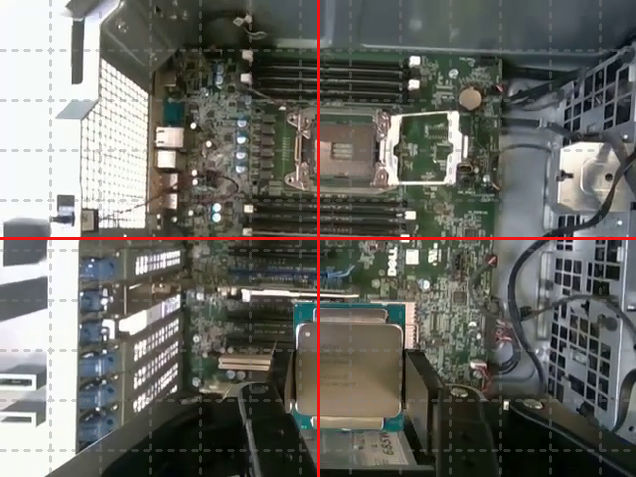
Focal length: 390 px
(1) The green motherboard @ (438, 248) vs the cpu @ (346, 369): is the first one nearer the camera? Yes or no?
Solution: No.
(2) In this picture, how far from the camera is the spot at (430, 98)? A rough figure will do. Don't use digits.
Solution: Thirty-six centimetres.
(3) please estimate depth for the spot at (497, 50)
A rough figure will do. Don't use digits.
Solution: Thirty-five centimetres.
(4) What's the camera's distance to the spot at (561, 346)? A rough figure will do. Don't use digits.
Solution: Thirty-six centimetres.
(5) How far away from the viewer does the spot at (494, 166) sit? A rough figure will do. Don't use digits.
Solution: Thirty-six centimetres.
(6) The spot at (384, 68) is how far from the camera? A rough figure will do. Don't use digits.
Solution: Thirty-six centimetres.
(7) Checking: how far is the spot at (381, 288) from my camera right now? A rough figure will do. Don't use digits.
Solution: Thirty-seven centimetres.
